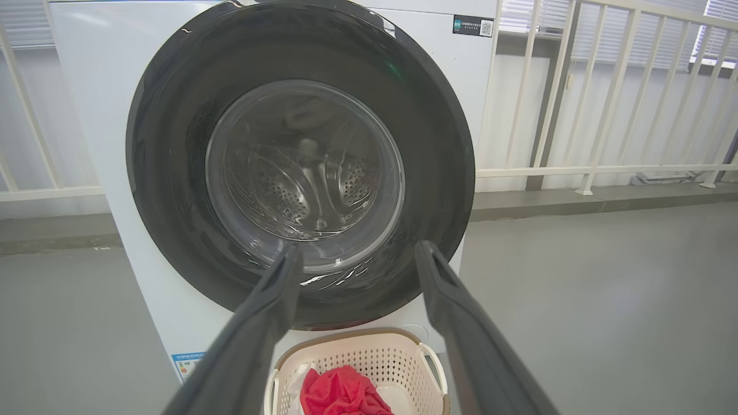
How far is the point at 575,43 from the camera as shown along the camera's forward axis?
1.307 metres

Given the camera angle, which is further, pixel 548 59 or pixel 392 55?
pixel 548 59

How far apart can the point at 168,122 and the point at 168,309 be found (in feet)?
1.046

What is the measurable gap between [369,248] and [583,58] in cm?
157.1

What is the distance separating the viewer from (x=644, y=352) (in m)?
0.643

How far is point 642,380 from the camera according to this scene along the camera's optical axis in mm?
573

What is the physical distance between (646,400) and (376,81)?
80.9 centimetres

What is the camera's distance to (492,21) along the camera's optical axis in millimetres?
398

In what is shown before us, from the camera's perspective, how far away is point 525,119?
143.3 cm

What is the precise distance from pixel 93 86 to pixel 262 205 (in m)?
0.266

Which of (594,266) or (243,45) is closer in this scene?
(243,45)

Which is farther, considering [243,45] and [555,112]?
[555,112]

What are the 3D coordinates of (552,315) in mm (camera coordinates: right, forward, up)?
(512, 770, -319)

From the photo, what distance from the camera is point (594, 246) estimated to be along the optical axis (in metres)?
1.106

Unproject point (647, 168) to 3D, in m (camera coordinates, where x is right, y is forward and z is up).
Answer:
(1.632, 1.575, 0.199)

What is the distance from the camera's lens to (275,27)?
317 mm

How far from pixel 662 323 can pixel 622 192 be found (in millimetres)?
1061

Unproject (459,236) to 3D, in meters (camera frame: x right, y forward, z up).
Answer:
(0.132, 0.412, -0.052)

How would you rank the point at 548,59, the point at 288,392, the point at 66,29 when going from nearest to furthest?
the point at 66,29
the point at 288,392
the point at 548,59

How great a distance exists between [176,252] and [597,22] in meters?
1.863

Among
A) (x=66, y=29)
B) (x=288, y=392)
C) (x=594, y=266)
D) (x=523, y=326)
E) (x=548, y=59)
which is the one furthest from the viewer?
(x=548, y=59)

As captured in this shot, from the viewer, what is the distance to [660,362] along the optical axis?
2.010ft

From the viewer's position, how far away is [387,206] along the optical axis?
0.467 meters
